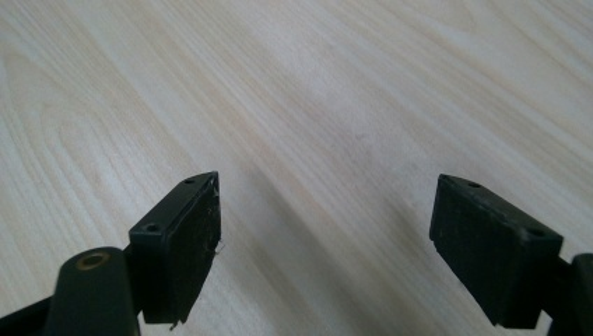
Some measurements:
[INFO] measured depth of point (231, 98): 136 mm
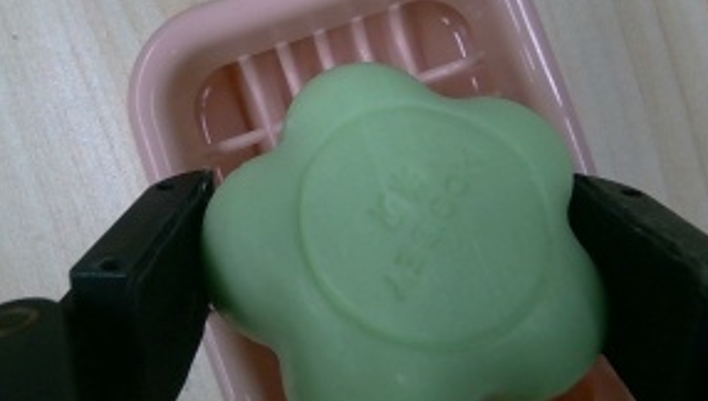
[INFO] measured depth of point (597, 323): 81 mm
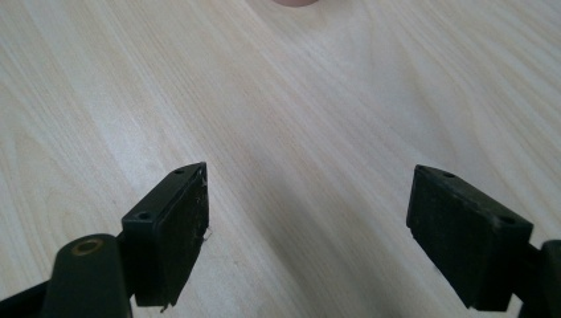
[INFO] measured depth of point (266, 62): 150 mm
